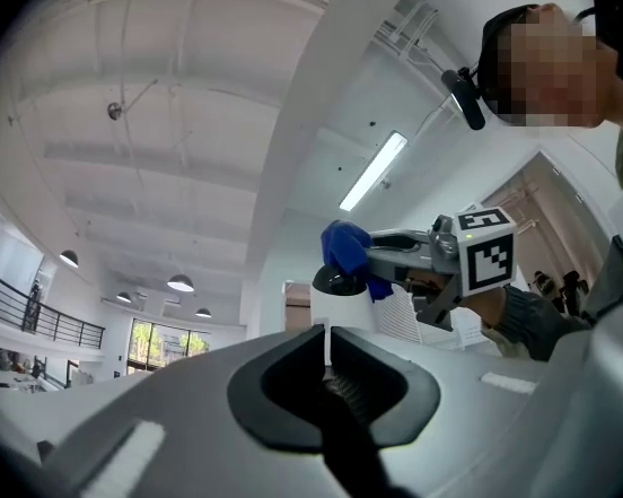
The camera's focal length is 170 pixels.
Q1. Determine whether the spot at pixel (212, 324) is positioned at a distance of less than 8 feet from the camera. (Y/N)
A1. N

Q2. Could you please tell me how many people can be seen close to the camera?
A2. There is one person close to the camera.

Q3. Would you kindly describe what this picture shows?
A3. A wide-angle view from a gripper shows a person holding another gripper-like device with a blue cloth at its tip, inside a bright white room with a high ceiling.

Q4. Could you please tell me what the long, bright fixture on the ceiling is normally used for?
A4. Lighting the room

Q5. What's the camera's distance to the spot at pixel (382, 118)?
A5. 6.0 feet

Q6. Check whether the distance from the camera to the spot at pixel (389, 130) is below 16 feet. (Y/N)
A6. Y

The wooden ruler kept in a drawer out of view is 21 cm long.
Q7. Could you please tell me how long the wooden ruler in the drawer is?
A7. The wooden ruler is 21 cm long.

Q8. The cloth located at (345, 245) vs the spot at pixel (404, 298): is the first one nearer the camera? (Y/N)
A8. Y

